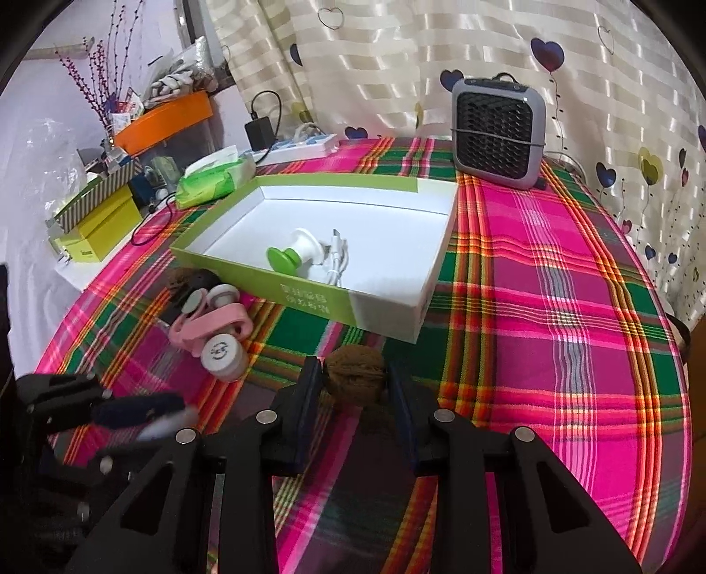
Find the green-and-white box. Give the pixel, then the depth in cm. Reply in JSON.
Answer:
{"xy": [388, 305], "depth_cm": 13.8}

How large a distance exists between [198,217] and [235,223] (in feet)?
0.356

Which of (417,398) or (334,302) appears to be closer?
(417,398)

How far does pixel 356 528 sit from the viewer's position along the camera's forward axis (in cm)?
9.1

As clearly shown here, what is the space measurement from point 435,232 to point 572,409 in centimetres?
17.6

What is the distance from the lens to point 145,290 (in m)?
0.247

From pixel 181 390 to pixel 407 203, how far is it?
251 millimetres

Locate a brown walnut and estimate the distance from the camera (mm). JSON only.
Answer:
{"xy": [355, 375], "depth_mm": 111}

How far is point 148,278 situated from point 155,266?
2.3 cm

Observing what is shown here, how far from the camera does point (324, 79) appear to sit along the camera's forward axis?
385 millimetres

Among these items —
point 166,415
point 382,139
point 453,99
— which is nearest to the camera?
point 166,415

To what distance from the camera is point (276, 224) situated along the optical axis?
27.7cm

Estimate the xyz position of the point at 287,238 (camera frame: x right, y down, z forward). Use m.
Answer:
(-0.062, -0.056, 0.253)

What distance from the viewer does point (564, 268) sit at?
0.174 metres

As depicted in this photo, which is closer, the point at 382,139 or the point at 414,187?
the point at 414,187

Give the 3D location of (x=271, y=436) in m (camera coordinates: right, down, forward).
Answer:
(-0.024, 0.043, 0.072)

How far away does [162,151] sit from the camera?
434mm

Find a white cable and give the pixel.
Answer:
[336, 261]

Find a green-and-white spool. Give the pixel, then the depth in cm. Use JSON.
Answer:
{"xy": [294, 252], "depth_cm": 19.1}

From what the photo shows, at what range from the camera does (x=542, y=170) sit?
1.037 feet

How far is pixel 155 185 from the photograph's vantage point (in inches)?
20.06
